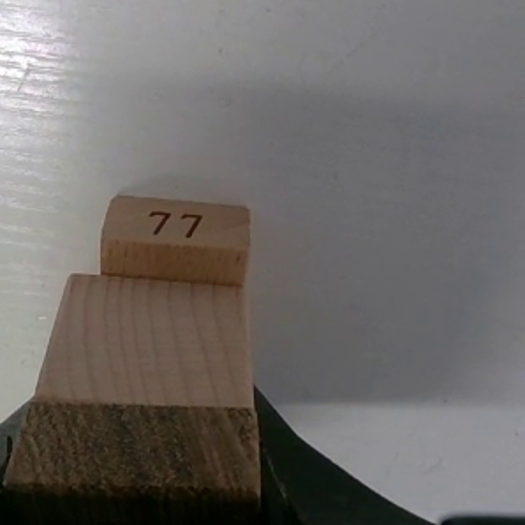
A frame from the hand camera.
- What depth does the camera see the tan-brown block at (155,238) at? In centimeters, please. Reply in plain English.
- The depth of the tan-brown block at (155,238) is 11.2 centimeters.
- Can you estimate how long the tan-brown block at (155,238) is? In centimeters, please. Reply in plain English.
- Judging from the image, the tan-brown block at (155,238) is about 2.4 centimeters long.
